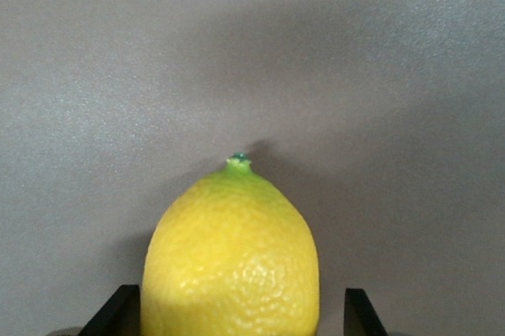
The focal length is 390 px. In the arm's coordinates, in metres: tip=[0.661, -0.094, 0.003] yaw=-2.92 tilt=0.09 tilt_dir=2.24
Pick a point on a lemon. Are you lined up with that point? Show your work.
Lemon: pixel (231, 288)
Spot straight below the gripper: (242, 302)
Error right in the image ~ 0.000 m
Error up in the image ~ 0.035 m
Image right, in the arm's axes = (cos(yaw), sin(yaw)) = (cos(-2.92), sin(-2.92)) = (-0.976, -0.220)
Image up, in the arm's axes = (-sin(yaw), cos(yaw)) = (0.220, -0.976)
Move = error right * image right + error up * image up = 0.000 * (-0.976, -0.220) + 0.035 * (0.220, -0.976) = (0.008, -0.034) m
New position = tip + move = (0.661, -0.094) + (0.008, -0.034) = (0.669, -0.128) m
Distance to move = sqrt(0.008**2 + (-0.034)**2) = 0.035 m
Lined up (within 0.02 m)? 0.035 >= 0.02, so no
